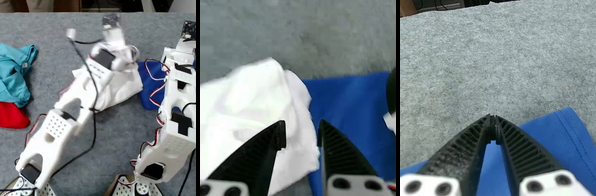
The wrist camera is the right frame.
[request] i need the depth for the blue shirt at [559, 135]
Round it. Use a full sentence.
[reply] The z-distance from the camera to the blue shirt at [559, 135] is 17 centimetres.
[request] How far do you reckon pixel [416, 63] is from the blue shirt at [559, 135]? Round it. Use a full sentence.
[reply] The real-world distance between pixel [416, 63] and the blue shirt at [559, 135] is approximately 19 centimetres.
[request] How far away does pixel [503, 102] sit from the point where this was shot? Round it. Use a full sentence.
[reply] The estimated depth of pixel [503, 102] from the camera is 21 centimetres.
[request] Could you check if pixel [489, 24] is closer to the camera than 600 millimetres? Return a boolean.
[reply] True
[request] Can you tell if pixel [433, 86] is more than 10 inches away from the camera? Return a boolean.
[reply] False
